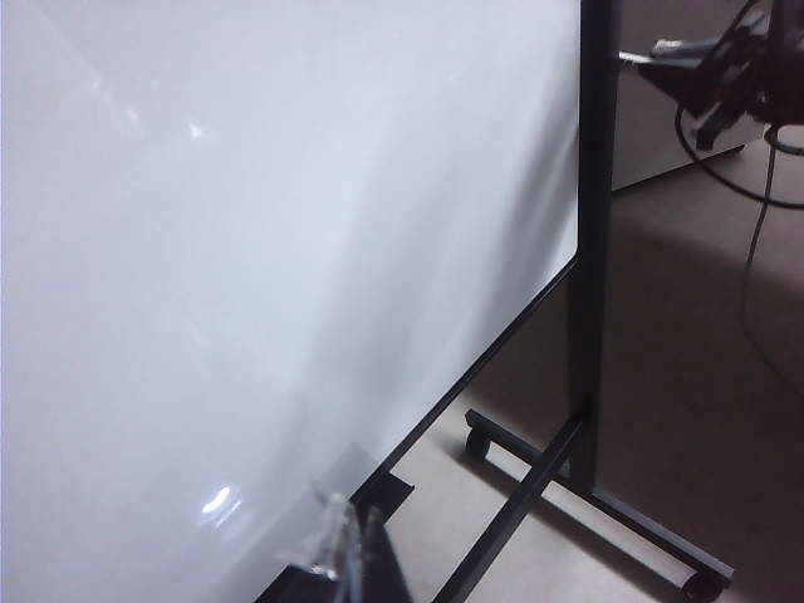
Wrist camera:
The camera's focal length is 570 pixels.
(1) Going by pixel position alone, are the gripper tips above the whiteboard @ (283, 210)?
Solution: no
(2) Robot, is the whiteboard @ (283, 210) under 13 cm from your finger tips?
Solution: no
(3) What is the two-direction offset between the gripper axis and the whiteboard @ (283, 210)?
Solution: left 6.3 cm, down 2.6 cm
